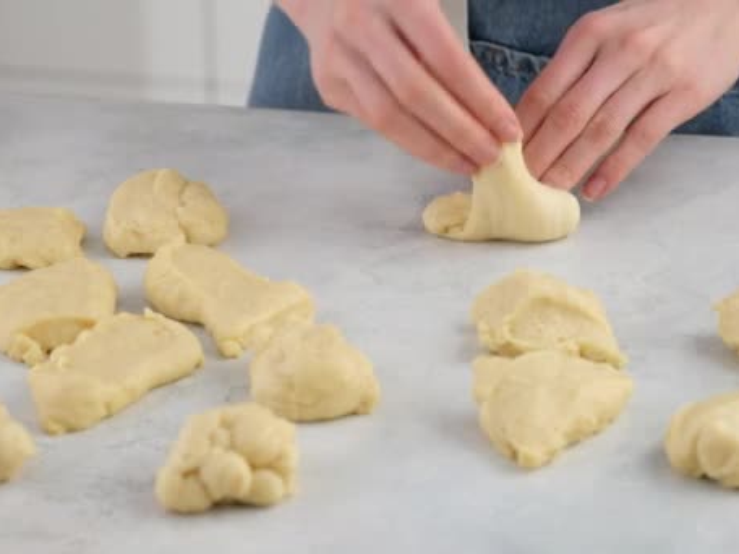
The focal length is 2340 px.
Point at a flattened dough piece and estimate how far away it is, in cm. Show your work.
Location: (111, 370)
Endpoints: (34, 405), (190, 331)
Apparent size = sqrt((190 - 34)^2 + (405 - 331)^2) = 173 px
Real size ≈ 9.0 cm
Depth = focal length * real size / apparent size = 2340 * 9.0 / 173 = 121.7 cm
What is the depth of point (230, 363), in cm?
126.1
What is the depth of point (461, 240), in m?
1.415
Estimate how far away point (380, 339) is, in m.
1.286
